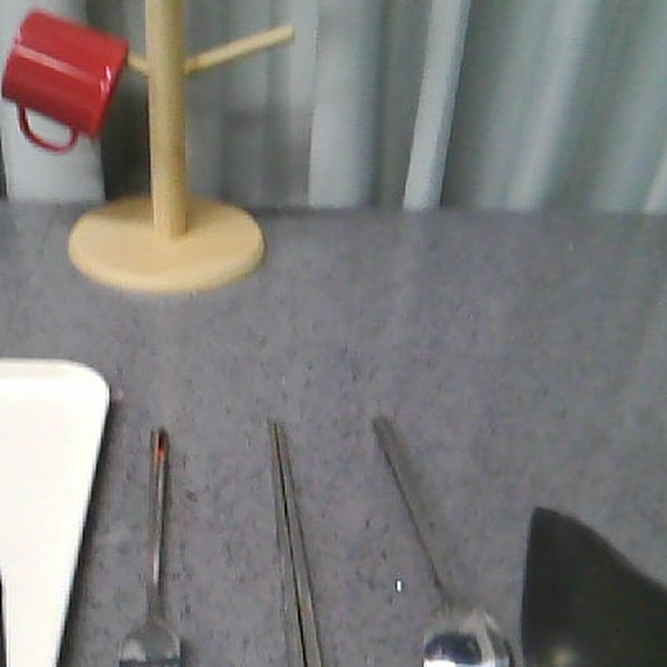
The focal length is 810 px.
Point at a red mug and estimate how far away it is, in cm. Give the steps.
Pixel: (65, 67)
Endpoints: (6, 66), (108, 102)
Apparent size = sqrt((108 - 6)^2 + (102 - 66)^2) = 108 px
Real size: about 6.9 cm
Depth = focal length * real size / apparent size = 810 * 6.9 / 108 = 51.8 cm
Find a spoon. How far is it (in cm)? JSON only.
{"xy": [469, 666], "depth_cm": 33.8}
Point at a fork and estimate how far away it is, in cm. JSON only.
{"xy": [149, 652], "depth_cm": 33.2}
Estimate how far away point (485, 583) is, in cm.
37.6
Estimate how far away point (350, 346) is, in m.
0.525
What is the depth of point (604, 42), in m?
0.644
